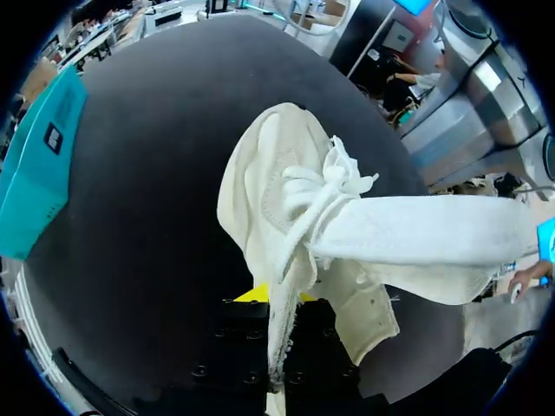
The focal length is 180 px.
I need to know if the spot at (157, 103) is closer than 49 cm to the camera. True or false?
True
